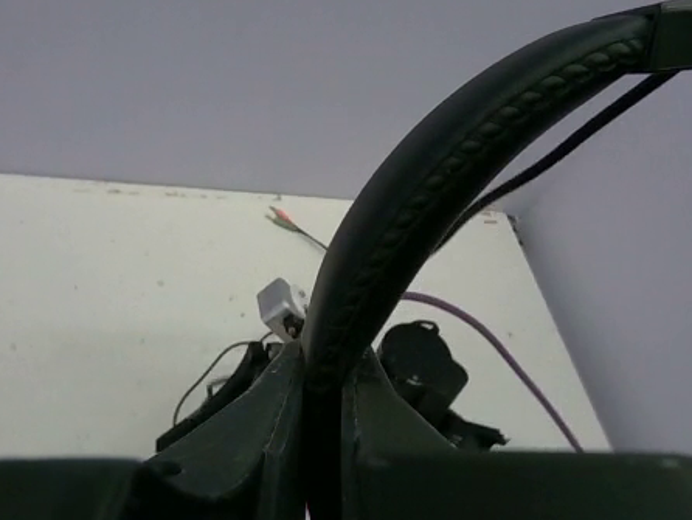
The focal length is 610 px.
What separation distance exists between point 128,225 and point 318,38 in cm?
33.7

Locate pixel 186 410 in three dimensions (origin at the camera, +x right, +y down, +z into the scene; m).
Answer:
(-0.179, 0.170, 0.677)

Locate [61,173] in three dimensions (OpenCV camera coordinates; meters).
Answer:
(-0.367, -0.112, 0.786)

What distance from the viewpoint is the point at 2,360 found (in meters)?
0.629

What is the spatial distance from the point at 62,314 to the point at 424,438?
2.255ft

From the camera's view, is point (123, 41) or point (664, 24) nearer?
point (664, 24)

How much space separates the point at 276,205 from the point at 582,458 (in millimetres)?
891

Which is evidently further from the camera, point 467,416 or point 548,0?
point 467,416

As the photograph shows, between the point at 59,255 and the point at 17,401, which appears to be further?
the point at 59,255

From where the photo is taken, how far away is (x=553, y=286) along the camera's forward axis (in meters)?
1.044

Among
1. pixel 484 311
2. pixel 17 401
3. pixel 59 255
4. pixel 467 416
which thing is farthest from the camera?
pixel 484 311

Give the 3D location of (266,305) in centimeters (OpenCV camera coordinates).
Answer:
(-5.8, 3.3, 44.5)

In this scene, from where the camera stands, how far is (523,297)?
3.324ft

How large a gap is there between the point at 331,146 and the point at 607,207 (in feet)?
1.471

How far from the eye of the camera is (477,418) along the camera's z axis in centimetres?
82.8

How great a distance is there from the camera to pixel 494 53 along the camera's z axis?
79.2 centimetres

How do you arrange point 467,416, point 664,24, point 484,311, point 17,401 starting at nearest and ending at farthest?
point 664,24
point 17,401
point 467,416
point 484,311

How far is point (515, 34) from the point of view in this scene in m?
0.775

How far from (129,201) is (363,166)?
1.109 feet

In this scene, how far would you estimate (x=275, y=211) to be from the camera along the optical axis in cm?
90.1

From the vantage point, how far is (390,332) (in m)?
0.456

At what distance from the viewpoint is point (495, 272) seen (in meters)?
1.021

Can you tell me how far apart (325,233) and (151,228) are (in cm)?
25.3
